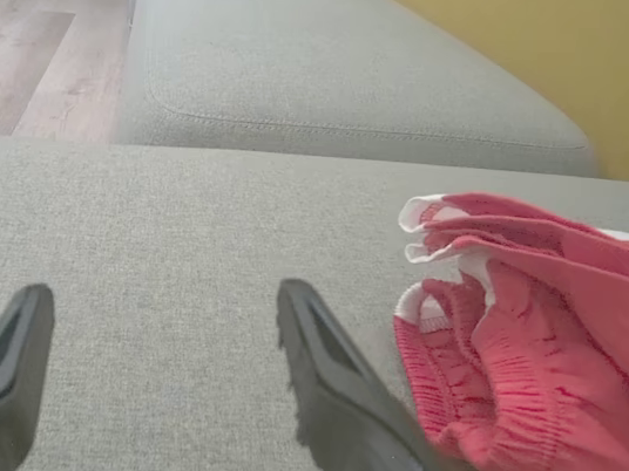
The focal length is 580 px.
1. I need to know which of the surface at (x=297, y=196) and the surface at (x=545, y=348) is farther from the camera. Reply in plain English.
The surface at (x=297, y=196) sits farther back.
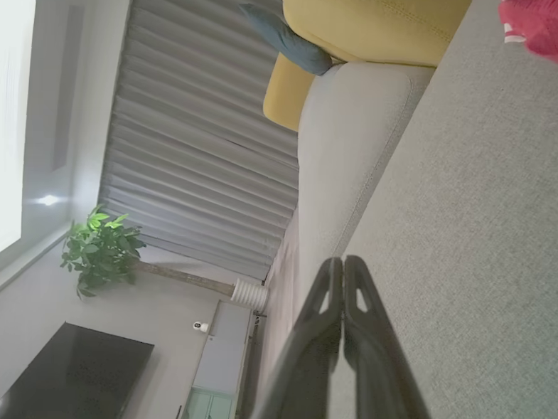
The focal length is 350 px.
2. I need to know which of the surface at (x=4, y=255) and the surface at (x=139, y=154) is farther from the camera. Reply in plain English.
The surface at (x=139, y=154) sits farther back.
